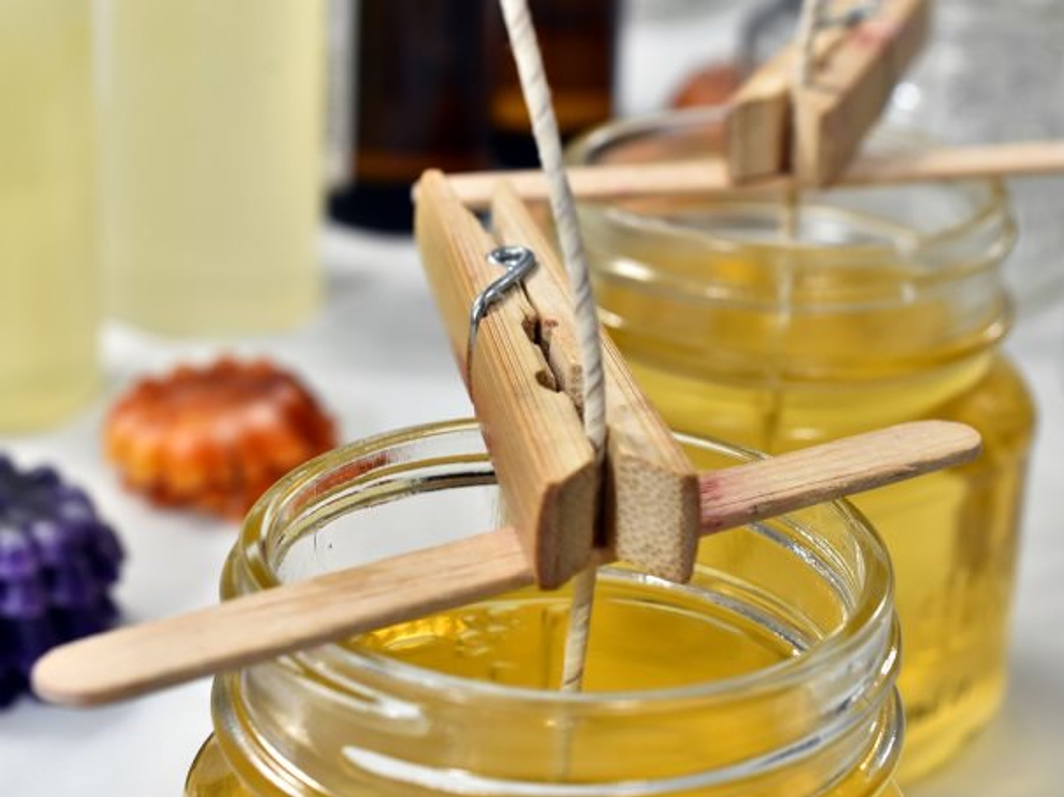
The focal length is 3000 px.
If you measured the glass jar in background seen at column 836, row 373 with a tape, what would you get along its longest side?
Estimated 3.9 in.
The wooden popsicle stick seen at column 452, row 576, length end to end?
close to 4.2 in
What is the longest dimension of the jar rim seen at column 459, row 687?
Approximately 2.9 in.
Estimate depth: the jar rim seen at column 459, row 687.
Around 13.0 in.
